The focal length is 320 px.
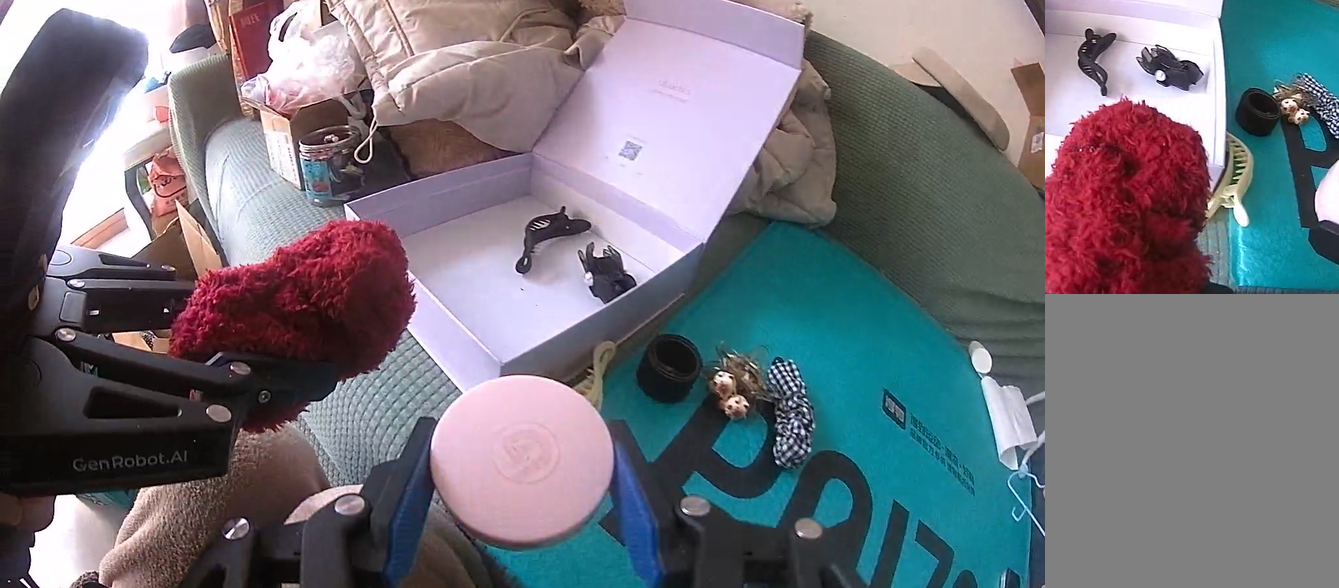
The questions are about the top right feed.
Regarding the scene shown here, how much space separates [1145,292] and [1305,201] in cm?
23.5

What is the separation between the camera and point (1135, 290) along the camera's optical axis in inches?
2.82

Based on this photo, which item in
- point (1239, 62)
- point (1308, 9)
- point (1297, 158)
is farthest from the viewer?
point (1308, 9)

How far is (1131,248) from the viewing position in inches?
3.16

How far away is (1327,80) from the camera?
0.433 m

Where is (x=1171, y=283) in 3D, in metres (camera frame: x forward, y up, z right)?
(0.082, -0.037, -0.005)

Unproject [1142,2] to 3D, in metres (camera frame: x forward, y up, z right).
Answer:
(0.348, 0.171, -0.052)

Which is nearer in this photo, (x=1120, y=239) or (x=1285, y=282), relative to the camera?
(x=1120, y=239)

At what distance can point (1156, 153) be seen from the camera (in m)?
0.106

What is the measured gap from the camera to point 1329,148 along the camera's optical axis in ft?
1.101

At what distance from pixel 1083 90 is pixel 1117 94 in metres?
0.036

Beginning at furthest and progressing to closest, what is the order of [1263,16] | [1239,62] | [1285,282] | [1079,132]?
[1263,16] → [1239,62] → [1285,282] → [1079,132]

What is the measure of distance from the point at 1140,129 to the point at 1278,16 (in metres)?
0.525

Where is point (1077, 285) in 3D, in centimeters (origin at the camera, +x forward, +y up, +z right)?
(7.0, -3.4, -2.7)

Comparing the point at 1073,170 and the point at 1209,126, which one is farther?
the point at 1209,126

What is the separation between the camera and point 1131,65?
1.159 ft

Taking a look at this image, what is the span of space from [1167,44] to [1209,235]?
248mm

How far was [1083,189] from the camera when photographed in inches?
3.66

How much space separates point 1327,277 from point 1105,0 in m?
0.367

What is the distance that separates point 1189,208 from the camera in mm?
103

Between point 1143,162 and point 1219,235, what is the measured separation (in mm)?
157

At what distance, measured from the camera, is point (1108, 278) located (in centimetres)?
7.3

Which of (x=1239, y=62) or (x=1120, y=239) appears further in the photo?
(x=1239, y=62)
